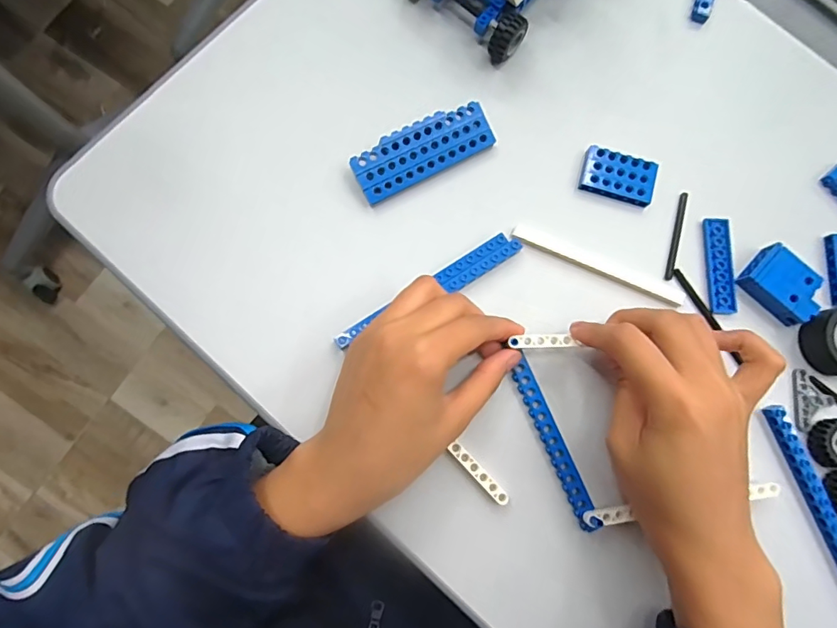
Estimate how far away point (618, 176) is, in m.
0.33
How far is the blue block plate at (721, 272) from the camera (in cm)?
32.3
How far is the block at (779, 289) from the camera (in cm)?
31.7
